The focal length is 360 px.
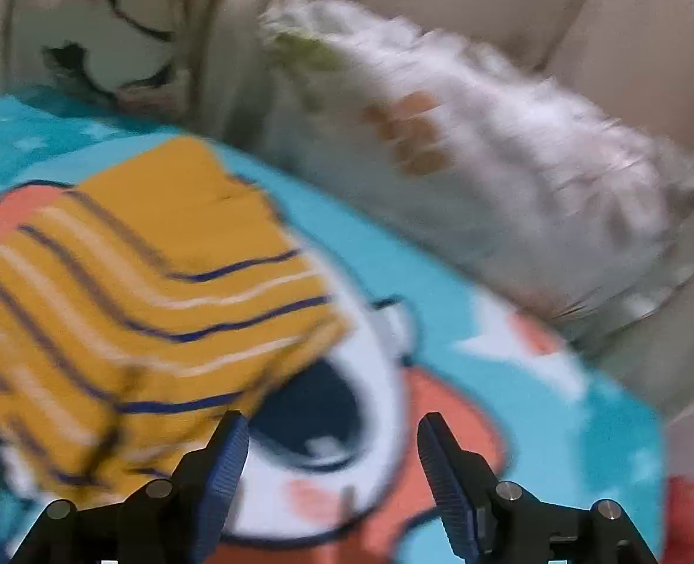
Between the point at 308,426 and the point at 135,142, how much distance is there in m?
0.375

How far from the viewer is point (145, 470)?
0.443ft

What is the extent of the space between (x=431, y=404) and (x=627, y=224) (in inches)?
9.29

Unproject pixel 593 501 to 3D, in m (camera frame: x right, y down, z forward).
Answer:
(0.232, 0.191, 0.228)

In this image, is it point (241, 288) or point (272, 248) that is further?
point (272, 248)

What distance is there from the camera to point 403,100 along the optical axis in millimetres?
273

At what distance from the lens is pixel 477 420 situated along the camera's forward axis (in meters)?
0.253

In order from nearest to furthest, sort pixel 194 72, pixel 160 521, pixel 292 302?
pixel 160 521, pixel 292 302, pixel 194 72

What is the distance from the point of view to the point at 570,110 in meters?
0.253

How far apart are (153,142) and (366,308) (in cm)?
31.9

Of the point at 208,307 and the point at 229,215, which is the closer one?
the point at 208,307

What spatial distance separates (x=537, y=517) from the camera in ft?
0.193

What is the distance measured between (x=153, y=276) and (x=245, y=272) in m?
0.060

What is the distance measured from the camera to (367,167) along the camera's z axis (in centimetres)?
33.4

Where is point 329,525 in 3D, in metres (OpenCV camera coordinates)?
(-0.009, 0.140, 0.176)

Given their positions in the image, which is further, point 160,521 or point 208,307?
point 208,307

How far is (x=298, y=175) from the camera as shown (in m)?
0.394

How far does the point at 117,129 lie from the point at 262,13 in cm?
23.3

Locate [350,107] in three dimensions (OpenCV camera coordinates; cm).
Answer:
(0.5, -15.7, 29.8)

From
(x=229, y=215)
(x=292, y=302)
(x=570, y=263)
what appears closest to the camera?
(x=292, y=302)

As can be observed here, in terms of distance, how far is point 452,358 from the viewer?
0.941 ft

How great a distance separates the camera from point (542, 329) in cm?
35.0

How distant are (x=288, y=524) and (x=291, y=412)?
0.072 m
